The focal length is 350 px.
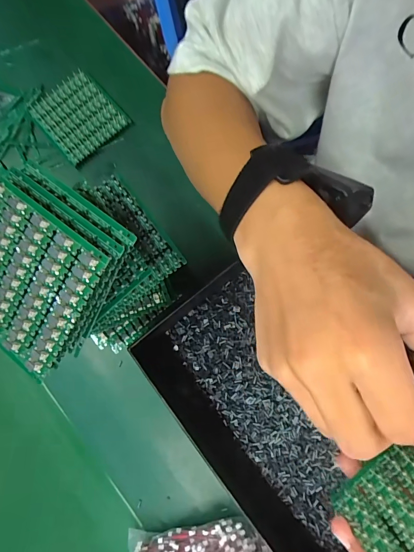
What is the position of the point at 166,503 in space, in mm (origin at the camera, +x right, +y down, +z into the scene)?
(-37, 212, 329)

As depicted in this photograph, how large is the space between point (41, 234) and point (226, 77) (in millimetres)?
189

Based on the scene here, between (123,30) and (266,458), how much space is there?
0.893 m

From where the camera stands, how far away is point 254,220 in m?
0.201

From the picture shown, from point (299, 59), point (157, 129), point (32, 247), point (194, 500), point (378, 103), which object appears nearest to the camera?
point (32, 247)

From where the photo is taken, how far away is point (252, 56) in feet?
0.851

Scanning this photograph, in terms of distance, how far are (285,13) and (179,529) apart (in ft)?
1.354

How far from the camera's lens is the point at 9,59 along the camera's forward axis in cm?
41.9

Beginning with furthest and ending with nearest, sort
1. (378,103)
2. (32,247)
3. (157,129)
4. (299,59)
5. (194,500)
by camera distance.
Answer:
(157,129)
(194,500)
(378,103)
(299,59)
(32,247)

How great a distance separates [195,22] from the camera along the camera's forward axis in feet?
0.903

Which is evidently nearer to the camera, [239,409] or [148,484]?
[239,409]

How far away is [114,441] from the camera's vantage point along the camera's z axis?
355mm

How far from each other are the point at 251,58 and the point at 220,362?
239mm

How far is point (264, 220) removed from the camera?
196mm

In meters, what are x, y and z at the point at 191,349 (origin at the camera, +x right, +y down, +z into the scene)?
(-0.014, 0.064, 0.311)

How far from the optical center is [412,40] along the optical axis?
0.218 metres

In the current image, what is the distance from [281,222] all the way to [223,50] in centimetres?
16.4

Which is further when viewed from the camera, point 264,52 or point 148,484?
point 148,484

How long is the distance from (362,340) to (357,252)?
49mm

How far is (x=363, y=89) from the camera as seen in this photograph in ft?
0.869

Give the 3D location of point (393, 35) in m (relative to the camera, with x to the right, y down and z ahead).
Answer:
(0.119, -0.153, 0.226)

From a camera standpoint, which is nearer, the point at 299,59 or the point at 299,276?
the point at 299,276

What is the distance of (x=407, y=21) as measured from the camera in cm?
21.5
